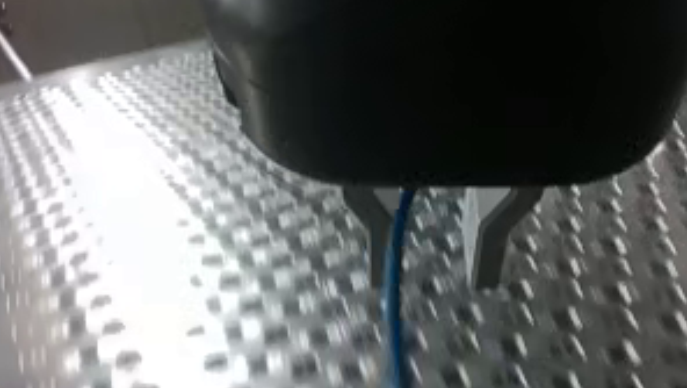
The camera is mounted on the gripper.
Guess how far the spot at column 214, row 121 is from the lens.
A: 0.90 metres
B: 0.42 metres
B
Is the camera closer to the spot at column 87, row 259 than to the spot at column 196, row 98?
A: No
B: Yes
B
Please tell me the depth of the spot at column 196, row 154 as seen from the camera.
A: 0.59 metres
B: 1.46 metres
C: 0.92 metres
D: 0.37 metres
D
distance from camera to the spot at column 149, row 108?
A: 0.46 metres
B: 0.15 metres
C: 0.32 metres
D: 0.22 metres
A
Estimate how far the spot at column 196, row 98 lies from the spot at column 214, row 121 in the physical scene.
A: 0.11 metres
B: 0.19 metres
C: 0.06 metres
C
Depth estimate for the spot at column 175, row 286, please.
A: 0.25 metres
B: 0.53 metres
A
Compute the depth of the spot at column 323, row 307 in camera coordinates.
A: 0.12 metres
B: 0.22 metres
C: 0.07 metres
B
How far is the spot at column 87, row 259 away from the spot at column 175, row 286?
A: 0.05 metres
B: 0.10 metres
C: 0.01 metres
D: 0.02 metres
A
